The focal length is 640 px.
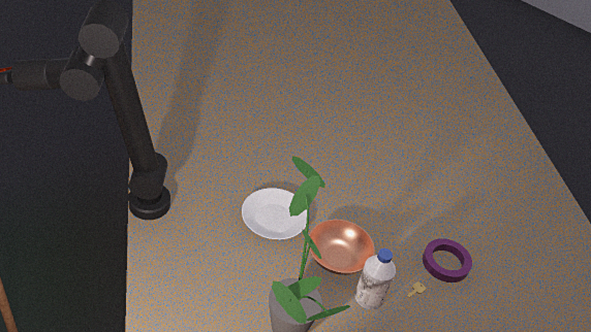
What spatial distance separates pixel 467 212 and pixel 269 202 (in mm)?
518

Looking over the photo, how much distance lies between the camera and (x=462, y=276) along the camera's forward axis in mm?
1531

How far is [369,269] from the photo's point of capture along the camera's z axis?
4.536 ft

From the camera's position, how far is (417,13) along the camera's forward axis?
239.0cm

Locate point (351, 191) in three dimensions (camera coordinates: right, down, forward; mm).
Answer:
(147, 67, 1705)

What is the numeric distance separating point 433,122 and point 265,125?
51.0 cm

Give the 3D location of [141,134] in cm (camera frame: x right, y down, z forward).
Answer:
(-33.6, -6.8, 138.0)

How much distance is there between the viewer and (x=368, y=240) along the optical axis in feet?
5.056

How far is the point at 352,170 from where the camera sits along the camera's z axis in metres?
1.760

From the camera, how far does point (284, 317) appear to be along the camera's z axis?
1.293 m

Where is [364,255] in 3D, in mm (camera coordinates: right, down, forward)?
(161, 211, 1536)

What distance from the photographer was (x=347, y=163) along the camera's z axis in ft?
5.832

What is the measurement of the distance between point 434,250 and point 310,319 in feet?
1.540

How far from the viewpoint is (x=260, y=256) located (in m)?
1.514

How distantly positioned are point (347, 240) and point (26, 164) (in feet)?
5.100

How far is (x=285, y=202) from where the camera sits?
1632 millimetres
